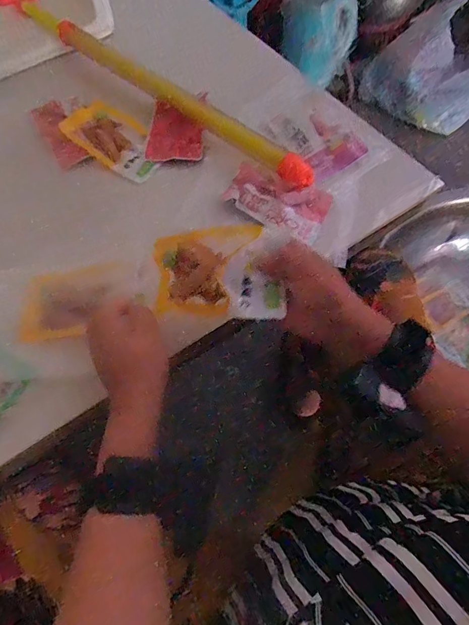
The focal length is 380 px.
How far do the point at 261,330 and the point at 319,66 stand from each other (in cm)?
97.7

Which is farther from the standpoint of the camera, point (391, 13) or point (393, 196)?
point (391, 13)

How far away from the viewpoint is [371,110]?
1.122 m

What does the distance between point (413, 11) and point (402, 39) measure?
65 mm

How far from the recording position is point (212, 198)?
1.471ft

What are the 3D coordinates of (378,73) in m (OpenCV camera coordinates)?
(0.396, -0.659, 1.053)

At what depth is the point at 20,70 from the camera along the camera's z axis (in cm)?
55.7

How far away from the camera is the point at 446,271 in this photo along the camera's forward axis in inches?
33.98

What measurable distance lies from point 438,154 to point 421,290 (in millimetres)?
501

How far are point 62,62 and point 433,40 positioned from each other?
3.039 ft

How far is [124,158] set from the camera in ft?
1.598

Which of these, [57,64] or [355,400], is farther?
[57,64]

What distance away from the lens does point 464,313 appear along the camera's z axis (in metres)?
0.820

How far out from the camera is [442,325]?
0.800 m

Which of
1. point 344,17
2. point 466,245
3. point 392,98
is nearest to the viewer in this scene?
point 466,245

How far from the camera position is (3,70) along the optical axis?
551mm

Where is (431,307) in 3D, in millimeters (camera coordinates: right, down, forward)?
(414, -11, 804)

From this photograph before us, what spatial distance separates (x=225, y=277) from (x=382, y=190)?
240mm

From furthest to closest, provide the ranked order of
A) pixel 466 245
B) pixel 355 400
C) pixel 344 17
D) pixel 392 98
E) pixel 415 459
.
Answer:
pixel 392 98
pixel 344 17
pixel 466 245
pixel 355 400
pixel 415 459

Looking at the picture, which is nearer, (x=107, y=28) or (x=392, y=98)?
(x=107, y=28)

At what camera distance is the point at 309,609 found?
204mm

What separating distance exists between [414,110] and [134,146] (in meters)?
0.876

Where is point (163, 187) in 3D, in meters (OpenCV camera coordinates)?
(-0.086, -0.152, 0.464)
